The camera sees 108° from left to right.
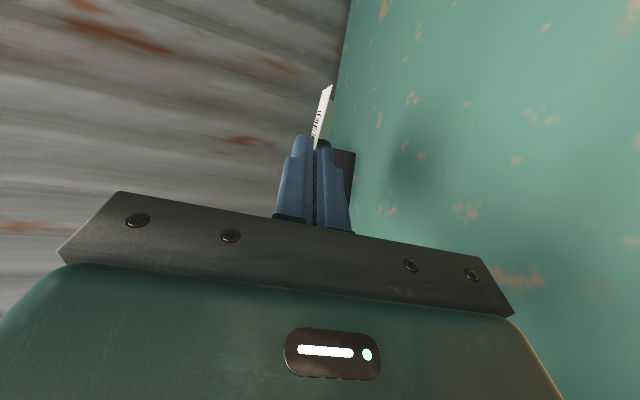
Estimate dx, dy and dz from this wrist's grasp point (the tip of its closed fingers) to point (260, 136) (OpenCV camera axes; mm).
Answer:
(-120, -104, 352)

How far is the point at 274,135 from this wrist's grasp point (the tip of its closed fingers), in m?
0.386

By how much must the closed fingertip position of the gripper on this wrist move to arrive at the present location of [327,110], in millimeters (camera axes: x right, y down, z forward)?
(12, -43, 47)

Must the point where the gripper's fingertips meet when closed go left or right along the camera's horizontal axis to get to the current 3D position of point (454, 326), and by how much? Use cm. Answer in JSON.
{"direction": "right", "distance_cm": 3.8}

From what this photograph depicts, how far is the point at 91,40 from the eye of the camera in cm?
37.9

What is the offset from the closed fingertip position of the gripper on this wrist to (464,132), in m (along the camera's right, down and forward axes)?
(0.145, -0.034, 0.078)

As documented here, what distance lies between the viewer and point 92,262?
0.047m

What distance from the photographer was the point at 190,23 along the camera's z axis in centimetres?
42.1

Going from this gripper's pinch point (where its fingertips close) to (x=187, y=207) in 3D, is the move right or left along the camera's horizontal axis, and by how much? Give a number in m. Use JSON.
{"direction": "left", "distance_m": 0.029}

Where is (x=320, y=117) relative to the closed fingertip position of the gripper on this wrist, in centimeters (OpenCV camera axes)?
(0.6, -1.6, -1.4)

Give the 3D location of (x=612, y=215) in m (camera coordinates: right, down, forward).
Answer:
(0.168, 0.009, 0.136)

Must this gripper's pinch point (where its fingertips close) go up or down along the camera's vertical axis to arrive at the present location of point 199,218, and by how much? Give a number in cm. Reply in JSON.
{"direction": "down", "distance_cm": 3.6}

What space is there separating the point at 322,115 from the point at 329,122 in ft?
0.307

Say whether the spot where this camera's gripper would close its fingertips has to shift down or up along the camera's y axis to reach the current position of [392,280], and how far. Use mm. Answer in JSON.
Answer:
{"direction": "down", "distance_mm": 52}

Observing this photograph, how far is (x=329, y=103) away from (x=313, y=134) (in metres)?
0.059

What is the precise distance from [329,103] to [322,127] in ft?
0.065

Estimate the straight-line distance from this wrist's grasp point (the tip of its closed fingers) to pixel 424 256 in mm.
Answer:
98

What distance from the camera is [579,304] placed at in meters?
0.144

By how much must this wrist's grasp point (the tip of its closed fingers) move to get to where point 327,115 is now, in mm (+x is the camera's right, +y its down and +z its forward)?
(12, -41, 53)

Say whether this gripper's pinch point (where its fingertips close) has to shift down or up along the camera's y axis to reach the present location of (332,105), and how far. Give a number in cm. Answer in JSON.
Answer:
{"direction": "up", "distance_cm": 5.2}
